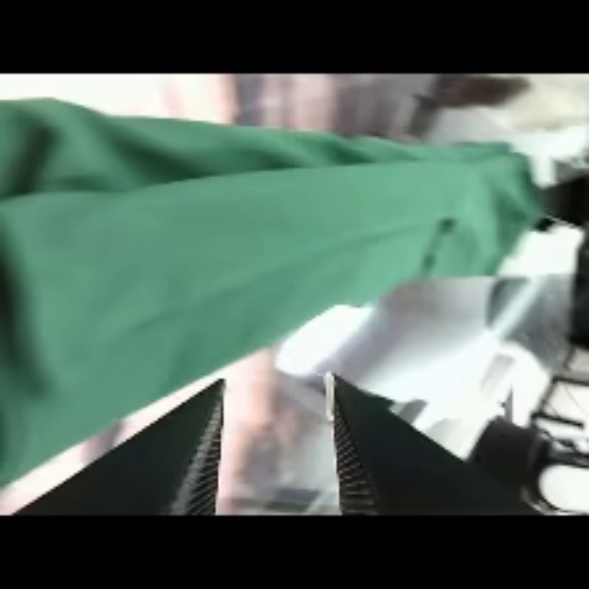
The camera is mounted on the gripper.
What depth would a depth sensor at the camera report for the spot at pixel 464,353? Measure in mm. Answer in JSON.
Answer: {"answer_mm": 785}
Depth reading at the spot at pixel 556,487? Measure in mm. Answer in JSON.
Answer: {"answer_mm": 759}
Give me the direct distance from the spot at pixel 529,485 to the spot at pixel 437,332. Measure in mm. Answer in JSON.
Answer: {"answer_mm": 237}
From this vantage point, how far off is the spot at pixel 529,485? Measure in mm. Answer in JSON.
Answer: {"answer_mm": 767}
